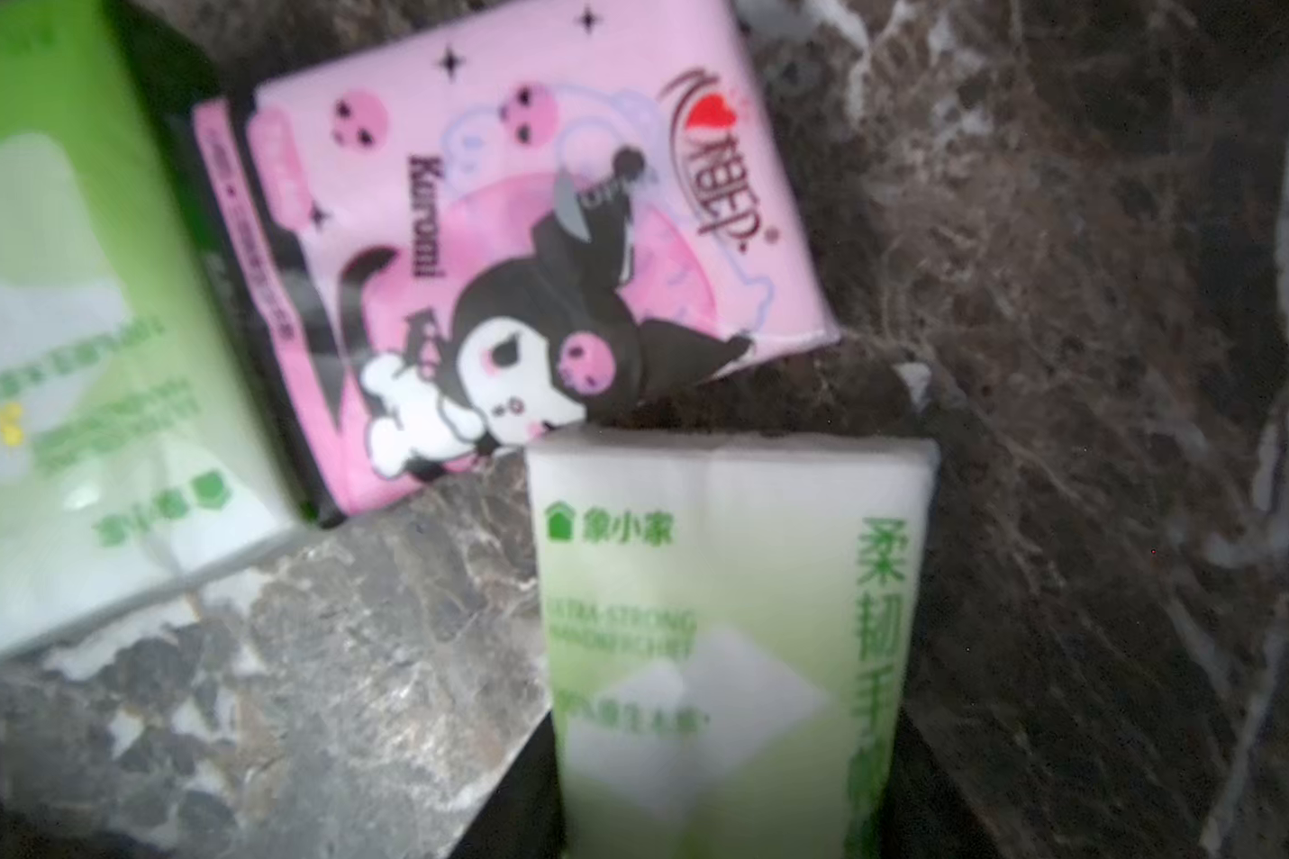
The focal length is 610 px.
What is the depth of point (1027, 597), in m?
0.108
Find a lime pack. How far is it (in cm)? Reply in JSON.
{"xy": [721, 668], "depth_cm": 7.4}
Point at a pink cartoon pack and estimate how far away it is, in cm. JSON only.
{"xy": [516, 227], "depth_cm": 7.6}
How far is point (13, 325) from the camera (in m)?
0.074
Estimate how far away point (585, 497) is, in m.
0.075
